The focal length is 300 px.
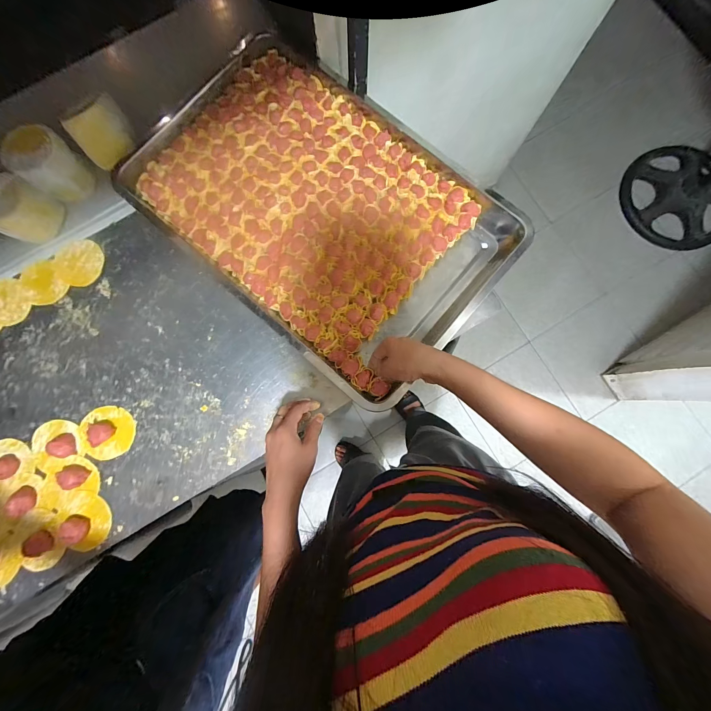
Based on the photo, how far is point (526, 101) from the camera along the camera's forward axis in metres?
0.901

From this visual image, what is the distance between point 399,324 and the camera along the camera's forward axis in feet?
1.634

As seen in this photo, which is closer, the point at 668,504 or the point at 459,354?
the point at 668,504

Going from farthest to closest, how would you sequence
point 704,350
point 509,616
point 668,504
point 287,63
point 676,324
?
point 676,324 → point 704,350 → point 287,63 → point 668,504 → point 509,616

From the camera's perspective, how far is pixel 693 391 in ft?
3.130

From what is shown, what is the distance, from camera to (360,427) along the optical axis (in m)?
1.259

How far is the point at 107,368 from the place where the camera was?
49.7 centimetres

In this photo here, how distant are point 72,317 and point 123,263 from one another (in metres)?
0.122

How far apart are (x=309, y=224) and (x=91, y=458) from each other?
0.509m

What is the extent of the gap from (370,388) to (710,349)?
1.185 meters

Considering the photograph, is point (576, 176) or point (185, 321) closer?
point (185, 321)

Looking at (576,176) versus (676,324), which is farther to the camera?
(576,176)

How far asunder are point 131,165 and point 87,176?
0.316 feet

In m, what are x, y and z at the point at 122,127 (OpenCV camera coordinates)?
(-0.393, -0.386, 0.508)

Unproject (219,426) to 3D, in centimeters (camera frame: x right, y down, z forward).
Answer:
(-21.8, 11.4, 48.1)

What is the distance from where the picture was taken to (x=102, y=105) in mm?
477

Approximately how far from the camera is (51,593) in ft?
1.524

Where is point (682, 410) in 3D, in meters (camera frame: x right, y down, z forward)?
(1.353, 0.228, 1.246)

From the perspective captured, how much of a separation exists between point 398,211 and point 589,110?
4.768ft

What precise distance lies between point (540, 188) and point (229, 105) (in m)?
1.493

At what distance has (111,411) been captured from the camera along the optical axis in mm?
487

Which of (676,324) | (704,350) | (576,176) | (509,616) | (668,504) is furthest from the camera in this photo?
(576,176)

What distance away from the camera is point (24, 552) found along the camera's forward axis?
45.6cm
